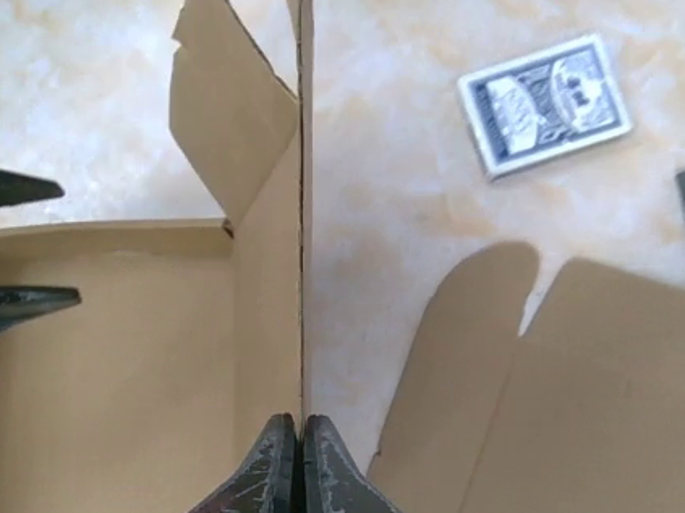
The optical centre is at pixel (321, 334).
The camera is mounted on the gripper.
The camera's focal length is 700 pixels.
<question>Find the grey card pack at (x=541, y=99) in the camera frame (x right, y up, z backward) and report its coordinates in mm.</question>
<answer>(134, 143, -424)</answer>
